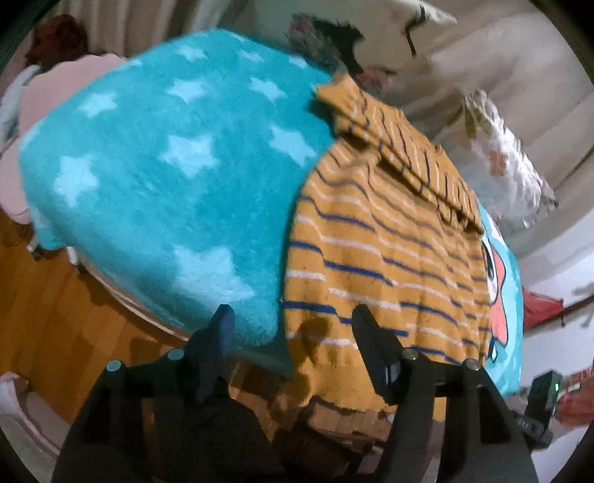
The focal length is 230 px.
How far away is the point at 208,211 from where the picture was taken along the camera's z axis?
0.164 meters

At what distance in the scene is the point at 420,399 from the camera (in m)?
0.050

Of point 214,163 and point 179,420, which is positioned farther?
point 214,163

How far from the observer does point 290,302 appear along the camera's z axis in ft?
0.511

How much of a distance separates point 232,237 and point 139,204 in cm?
7.9

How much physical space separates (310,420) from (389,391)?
1012 millimetres

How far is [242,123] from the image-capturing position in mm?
215

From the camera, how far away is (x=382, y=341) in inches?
3.32

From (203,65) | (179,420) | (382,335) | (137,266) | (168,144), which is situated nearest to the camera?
(179,420)

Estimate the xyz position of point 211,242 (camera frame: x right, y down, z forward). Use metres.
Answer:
(-0.059, -0.004, 0.156)

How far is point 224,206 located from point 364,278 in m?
0.124

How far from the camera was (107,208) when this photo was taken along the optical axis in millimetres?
128

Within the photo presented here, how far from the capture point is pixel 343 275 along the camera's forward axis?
177 millimetres

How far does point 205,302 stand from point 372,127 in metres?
0.283

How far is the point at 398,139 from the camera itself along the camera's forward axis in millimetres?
286

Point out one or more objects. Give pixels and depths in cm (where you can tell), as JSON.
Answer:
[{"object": "pink chair", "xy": [10, 185]}, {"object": "orange knitted sweater", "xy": [390, 260], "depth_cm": 21.3}, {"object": "fluffy turquoise blanket", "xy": [167, 167], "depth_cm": 16.2}, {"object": "wooden floor", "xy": [56, 305]}]

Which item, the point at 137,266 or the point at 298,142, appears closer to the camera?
the point at 137,266

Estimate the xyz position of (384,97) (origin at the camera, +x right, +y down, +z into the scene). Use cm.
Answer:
(22.1, -37.1, 44.7)
